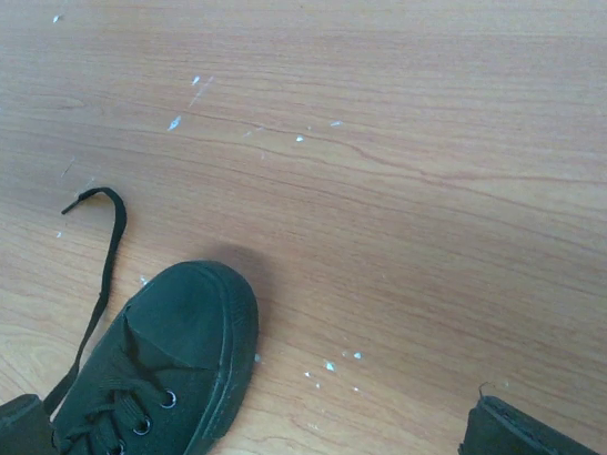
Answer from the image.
Input: How far past the fingertips, in the pointing direction, is the shoe? Answer in metres.
Output: 0.086 m
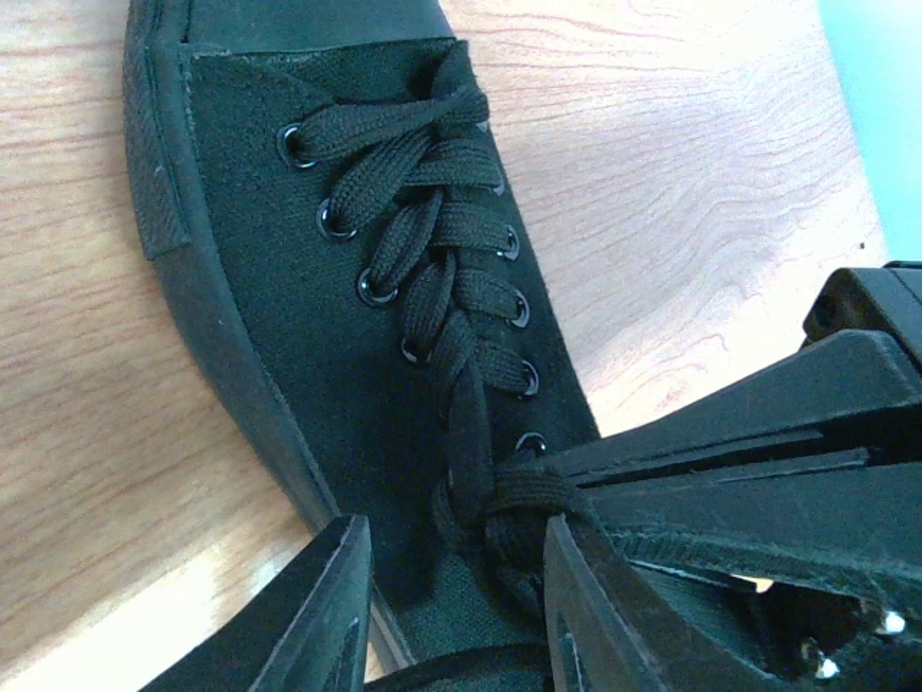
Input: How far past the fingertips, in the pointing direction, is the shoe @ 334,237? Answer in metres.
Output: 0.045 m
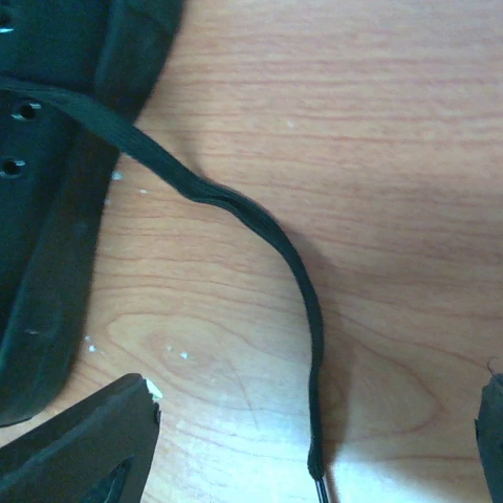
Input: How far past the fingertips, in the pointing direction, is the shoe @ 69,70? Answer in metres.
Output: 0.080 m
